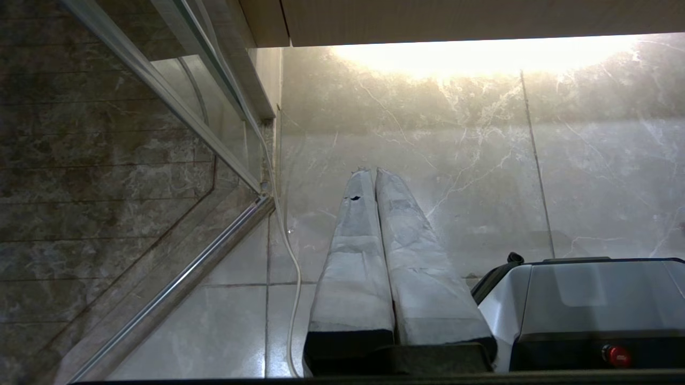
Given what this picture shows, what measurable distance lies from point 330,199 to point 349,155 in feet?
0.319

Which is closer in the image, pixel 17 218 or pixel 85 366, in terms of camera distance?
pixel 85 366

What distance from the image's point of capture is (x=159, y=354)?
602mm

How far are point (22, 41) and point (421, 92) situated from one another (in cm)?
85.6

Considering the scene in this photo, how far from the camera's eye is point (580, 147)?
697 mm

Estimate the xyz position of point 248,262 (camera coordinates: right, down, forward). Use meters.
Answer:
(-0.172, 0.120, 0.640)

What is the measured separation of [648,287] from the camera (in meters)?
0.422

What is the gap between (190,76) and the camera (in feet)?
1.214

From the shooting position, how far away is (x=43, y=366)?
59.4 cm

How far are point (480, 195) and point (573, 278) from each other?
264mm

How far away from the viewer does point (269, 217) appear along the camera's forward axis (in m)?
0.660

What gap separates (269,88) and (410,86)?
0.956ft

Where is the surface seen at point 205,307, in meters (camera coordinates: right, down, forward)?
(-0.243, 0.198, 0.621)

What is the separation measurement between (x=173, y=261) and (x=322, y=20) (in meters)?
0.477

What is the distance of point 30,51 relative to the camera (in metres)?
0.744

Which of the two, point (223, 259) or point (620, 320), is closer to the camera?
point (620, 320)

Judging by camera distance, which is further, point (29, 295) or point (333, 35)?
point (29, 295)

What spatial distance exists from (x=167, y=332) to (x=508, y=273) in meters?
0.561

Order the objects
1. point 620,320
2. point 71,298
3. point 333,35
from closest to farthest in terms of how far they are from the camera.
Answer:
point 620,320, point 333,35, point 71,298

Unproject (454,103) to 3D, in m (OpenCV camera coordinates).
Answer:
(0.230, -0.192, 0.716)

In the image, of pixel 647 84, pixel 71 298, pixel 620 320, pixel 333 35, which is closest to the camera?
pixel 620 320

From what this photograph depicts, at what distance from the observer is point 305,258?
0.642 meters

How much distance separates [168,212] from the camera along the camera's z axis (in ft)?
2.129
